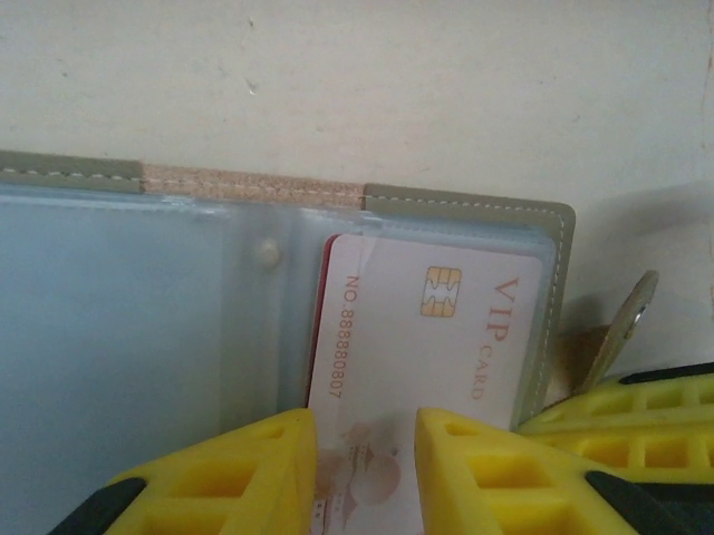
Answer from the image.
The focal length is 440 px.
[request] Which of the point at 12,152 and the white VIP card seen at 446,323 is at the front, depth-wise? Reply in plain English.
[reply] The point at 12,152 is nearer the lens.
[request] Which of the point at 69,487 and the grey card holder seen at 470,197 is at the front, depth-wise? Reply in plain English.
[reply] The point at 69,487 is nearer the lens.
[request] Which of the point at 212,30 and the point at 588,428 is at the front, depth-wise? Reply in plain English.
[reply] The point at 212,30 is nearer the lens.
